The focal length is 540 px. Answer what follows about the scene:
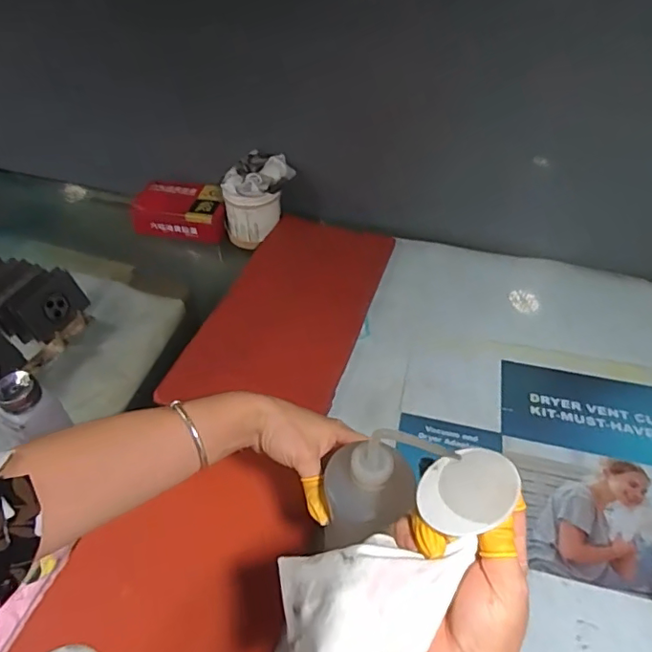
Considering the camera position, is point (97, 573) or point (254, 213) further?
point (254, 213)

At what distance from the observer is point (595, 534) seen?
555 mm

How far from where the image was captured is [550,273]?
0.829 m

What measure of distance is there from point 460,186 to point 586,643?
24.90 inches

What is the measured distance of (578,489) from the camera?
588mm

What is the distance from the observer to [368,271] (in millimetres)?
823

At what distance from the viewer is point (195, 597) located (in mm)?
504

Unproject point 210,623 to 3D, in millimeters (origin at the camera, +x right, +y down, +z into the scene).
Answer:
(-102, 255, 491)

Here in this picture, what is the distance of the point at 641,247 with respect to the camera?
32.16 inches

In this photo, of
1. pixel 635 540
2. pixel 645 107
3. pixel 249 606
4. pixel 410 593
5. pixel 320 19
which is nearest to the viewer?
pixel 410 593

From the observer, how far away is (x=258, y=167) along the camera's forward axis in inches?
35.13

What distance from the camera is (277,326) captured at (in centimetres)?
72.4

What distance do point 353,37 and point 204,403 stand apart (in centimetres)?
74.0

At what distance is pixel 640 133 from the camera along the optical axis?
0.756 m

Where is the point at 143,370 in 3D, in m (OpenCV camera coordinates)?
(-0.253, 0.056, 0.742)

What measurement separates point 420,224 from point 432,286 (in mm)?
151

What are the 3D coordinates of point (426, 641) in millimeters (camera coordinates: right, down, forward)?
(51, 160, 296)

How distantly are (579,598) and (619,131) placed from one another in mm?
607

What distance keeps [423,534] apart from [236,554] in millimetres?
261

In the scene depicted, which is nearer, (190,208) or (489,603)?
(489,603)

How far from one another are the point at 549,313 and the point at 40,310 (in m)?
0.687

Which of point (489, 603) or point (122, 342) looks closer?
point (489, 603)

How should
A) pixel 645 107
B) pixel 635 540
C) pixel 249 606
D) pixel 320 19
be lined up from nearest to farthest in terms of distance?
pixel 249 606 → pixel 635 540 → pixel 645 107 → pixel 320 19
